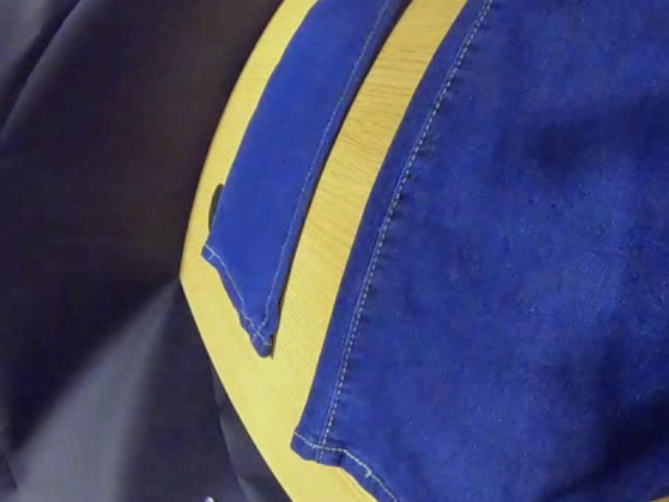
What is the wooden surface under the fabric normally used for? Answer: It is normally used for resting things on while working.
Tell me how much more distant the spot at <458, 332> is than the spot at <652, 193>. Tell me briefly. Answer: Roughly 6.0 cm farther from the camera.
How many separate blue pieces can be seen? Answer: Two pieces
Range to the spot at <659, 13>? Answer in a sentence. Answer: The depth is 9.9 cm.
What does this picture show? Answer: Blue denim-like fabric with pale stitching lies on a light wooden surface, with dark cloth to the left.
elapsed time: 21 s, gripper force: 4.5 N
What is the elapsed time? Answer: 21 s
